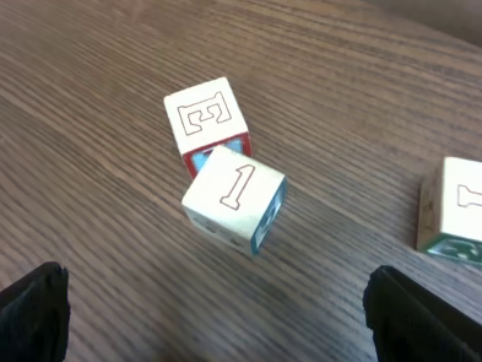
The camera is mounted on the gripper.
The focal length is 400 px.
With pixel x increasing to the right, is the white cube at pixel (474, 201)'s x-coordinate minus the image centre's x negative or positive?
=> Positive.
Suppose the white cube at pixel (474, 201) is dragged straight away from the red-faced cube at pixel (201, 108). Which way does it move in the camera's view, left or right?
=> Right.
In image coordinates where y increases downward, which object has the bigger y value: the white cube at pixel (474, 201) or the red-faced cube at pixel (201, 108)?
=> The white cube.
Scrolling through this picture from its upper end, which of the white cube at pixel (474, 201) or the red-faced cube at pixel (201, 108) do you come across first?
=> The red-faced cube.
